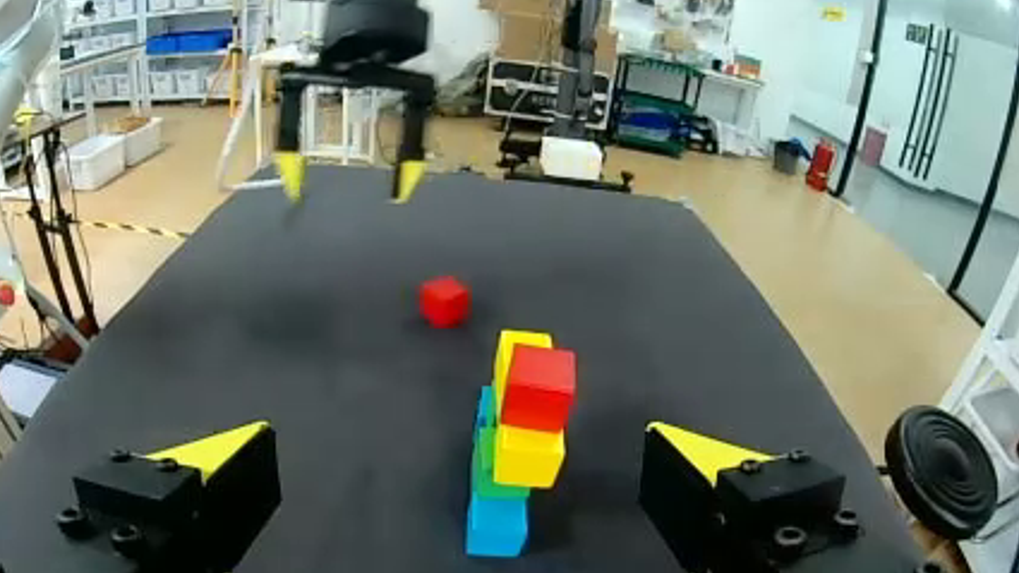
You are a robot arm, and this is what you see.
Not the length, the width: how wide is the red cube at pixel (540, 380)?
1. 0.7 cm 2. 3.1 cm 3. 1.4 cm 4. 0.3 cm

2

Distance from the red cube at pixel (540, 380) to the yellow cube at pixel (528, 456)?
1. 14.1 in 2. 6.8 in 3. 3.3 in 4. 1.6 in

4

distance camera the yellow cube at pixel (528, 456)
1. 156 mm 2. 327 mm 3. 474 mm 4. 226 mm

4

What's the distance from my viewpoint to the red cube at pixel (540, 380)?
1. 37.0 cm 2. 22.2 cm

2

